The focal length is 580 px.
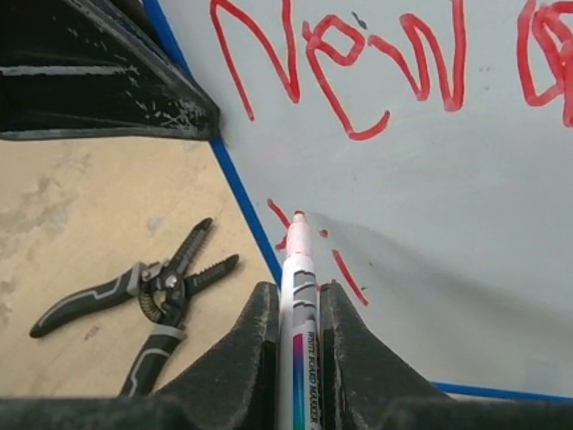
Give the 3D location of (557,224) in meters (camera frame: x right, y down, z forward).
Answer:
(0.085, 0.003, 0.178)

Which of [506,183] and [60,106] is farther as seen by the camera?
[60,106]

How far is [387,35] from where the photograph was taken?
164 mm

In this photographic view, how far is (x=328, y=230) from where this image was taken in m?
0.222

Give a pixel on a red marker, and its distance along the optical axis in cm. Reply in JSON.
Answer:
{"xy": [299, 307], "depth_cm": 14.7}

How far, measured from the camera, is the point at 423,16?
15.6 centimetres

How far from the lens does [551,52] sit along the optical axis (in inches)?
5.80

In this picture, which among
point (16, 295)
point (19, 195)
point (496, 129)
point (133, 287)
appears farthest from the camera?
point (19, 195)

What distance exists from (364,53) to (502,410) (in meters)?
0.149

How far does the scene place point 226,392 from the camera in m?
0.080

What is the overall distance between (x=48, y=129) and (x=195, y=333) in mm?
193

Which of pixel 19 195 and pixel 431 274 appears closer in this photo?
pixel 431 274

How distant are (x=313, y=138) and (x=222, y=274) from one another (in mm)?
188

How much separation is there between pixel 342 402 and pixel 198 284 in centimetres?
30.2

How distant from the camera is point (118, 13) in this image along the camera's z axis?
0.613ft

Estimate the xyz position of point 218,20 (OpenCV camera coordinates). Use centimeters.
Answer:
(-2.1, -6.1, 18.4)

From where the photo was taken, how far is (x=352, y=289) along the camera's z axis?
238 millimetres

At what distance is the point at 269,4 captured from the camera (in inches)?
6.81
